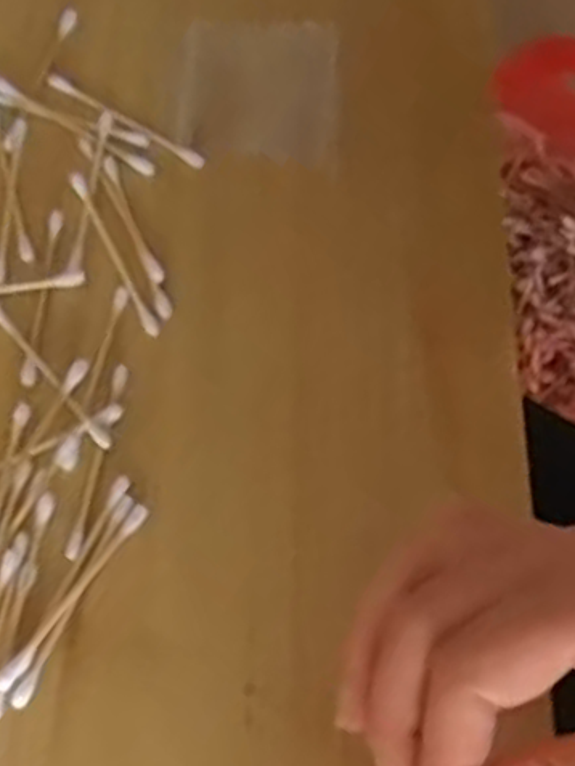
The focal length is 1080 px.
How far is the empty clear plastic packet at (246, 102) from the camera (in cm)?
44.5
